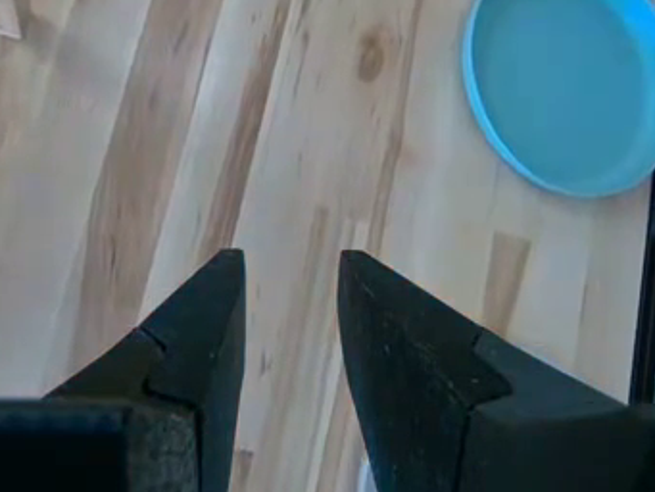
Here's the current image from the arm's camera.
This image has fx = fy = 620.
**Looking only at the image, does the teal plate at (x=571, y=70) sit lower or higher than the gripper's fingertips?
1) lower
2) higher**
2)

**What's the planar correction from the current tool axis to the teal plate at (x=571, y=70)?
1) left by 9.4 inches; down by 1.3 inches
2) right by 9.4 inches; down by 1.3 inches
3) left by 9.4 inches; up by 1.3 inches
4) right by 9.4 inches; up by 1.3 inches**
2)

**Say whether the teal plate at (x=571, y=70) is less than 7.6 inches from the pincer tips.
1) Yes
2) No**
2)

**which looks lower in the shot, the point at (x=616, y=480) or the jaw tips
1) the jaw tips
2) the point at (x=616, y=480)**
2)

